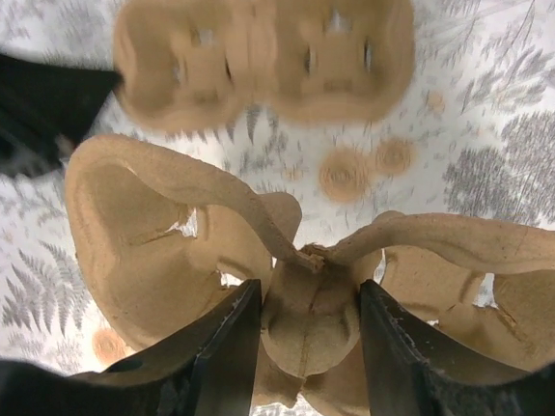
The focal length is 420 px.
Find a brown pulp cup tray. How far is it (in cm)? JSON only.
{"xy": [312, 57], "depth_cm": 31.2}
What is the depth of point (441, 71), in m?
0.309
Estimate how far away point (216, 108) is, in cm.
33.9
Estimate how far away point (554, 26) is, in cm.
28.7
